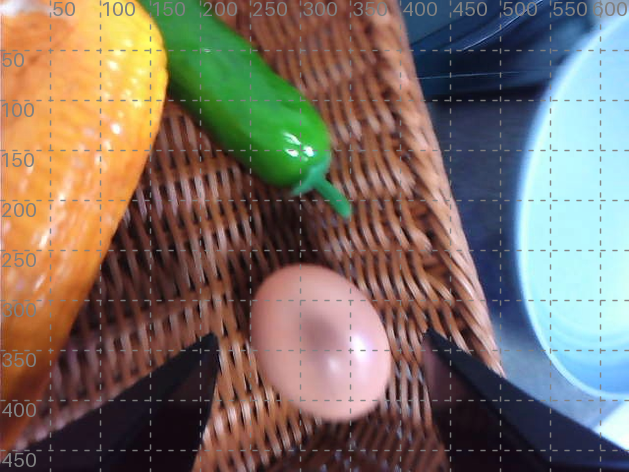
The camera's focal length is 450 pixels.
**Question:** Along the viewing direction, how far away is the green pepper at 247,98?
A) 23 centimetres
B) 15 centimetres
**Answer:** B) 15 centimetres

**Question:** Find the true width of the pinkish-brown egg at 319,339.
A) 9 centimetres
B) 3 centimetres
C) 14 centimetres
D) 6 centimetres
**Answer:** D) 6 centimetres

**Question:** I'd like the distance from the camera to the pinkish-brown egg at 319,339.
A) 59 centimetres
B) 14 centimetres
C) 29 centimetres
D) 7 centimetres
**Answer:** B) 14 centimetres

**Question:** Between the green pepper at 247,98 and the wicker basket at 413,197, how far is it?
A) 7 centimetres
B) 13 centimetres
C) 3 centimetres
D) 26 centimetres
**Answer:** A) 7 centimetres

